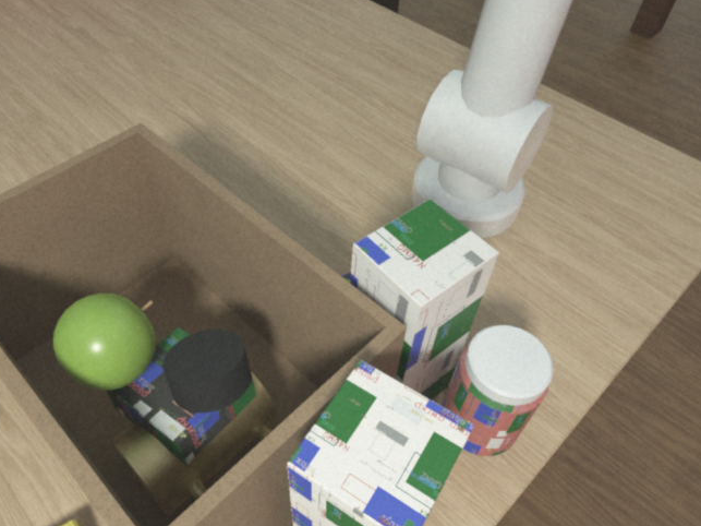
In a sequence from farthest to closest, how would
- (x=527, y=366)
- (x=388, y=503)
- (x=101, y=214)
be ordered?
(x=101, y=214)
(x=527, y=366)
(x=388, y=503)

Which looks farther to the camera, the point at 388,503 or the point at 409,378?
the point at 409,378

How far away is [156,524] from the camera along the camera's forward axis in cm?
44.2

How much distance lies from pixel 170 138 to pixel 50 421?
503 millimetres

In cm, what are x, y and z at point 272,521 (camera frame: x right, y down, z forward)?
(-5.4, 17.6, 39.1)

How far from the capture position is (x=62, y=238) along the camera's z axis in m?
0.486

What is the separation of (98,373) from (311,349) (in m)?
0.171

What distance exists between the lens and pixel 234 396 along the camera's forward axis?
1.297 ft

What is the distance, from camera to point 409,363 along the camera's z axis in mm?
413

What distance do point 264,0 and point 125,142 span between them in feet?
2.055

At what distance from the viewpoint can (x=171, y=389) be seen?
39.2 centimetres

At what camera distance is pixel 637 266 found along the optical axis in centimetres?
64.0

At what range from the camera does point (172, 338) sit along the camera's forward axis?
0.456 metres

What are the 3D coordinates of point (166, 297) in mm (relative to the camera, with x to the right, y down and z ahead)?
(-189, 35, 579)

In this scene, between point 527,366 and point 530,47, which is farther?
point 530,47

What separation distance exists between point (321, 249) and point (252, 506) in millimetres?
336

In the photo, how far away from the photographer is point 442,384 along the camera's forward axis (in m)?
0.513
